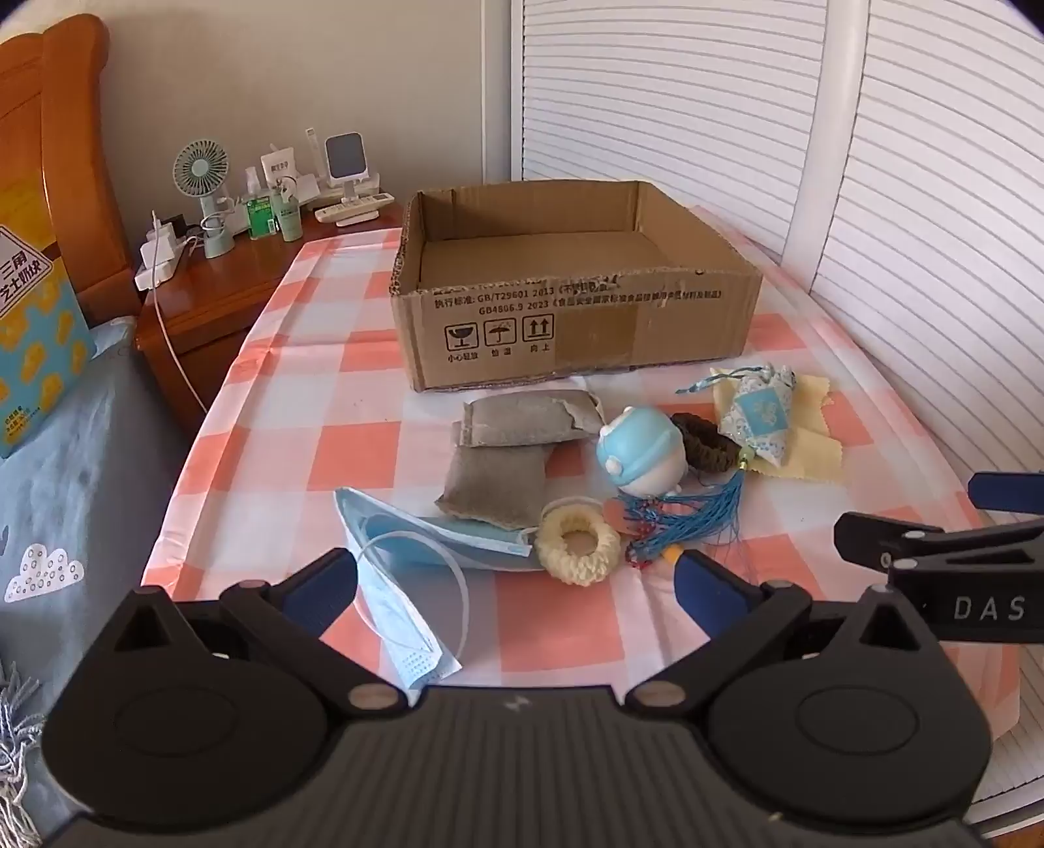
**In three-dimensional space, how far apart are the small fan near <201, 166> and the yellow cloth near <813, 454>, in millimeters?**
912 millimeters.

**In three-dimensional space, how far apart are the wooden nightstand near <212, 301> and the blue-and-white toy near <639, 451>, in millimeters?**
625 millimeters.

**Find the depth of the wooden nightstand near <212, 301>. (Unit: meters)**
0.570 meters.

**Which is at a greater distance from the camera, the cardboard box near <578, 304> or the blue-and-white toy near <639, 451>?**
The cardboard box.

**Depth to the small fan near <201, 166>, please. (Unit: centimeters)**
58.9 centimeters.

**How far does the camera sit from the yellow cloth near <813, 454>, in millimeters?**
275 millimeters.

